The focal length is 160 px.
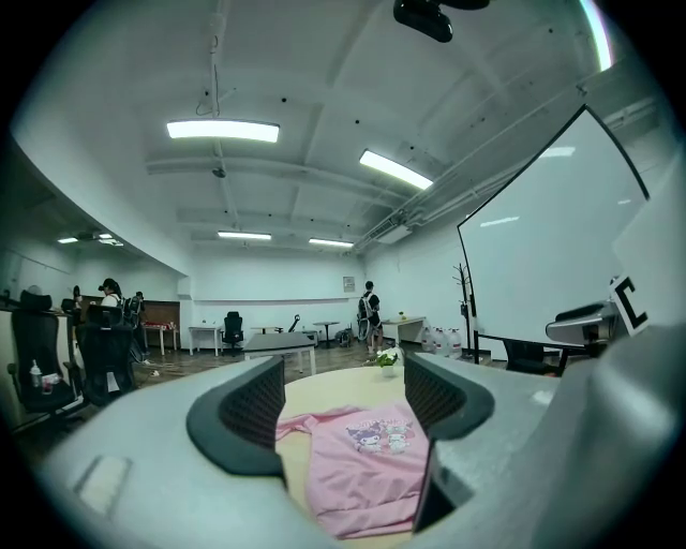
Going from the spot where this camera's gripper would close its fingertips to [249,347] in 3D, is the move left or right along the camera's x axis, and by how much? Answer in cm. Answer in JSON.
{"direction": "left", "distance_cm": 105.7}

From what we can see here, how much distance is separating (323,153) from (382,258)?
140.09 inches

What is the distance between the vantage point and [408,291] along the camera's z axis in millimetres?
4070

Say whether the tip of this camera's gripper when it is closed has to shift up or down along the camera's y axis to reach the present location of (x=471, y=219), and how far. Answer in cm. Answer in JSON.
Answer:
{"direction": "up", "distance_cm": 48.4}

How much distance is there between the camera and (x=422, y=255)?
12.080 feet

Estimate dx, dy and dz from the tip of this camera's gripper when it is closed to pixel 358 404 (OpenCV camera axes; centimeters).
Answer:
(4.4, 45.8, 44.1)

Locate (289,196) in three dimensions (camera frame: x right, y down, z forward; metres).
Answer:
(-1.166, -1.699, 3.101)

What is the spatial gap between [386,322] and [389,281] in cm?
162.9

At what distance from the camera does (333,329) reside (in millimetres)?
5155

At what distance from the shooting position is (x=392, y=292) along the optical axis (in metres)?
4.625

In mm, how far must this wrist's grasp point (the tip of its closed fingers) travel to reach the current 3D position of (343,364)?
3341

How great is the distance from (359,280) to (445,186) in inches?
160.04

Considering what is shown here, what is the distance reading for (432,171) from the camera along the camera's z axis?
2641 millimetres

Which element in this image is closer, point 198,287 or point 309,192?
point 309,192

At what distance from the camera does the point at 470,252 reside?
41.28 inches

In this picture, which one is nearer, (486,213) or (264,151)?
(486,213)

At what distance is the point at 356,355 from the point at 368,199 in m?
3.413

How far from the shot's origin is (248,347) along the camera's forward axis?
1513 millimetres

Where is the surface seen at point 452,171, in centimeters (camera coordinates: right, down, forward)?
(199.3, -198.1, 236.2)

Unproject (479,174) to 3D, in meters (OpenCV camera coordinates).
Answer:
(2.636, -2.033, 2.313)

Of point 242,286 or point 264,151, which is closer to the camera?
point 264,151

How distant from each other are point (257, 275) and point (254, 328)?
1567mm

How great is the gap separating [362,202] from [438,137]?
2.003 metres

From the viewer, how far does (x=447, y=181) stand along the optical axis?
8.061 ft

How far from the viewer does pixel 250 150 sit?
193.0 centimetres

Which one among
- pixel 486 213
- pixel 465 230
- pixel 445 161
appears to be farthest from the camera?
pixel 445 161

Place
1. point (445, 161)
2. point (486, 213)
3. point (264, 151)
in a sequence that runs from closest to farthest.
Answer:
1. point (486, 213)
2. point (264, 151)
3. point (445, 161)
